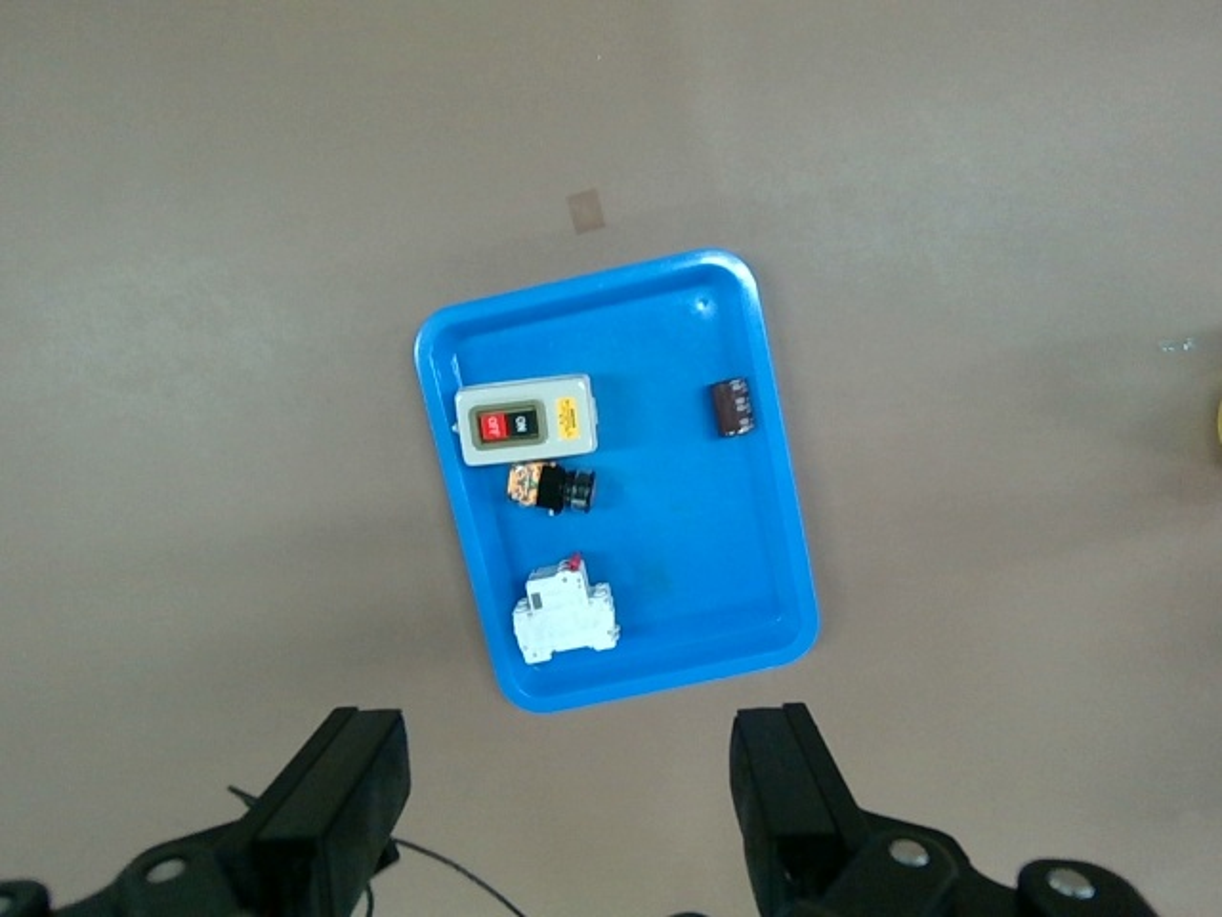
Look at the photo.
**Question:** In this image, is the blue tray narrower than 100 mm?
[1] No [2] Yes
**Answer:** 1

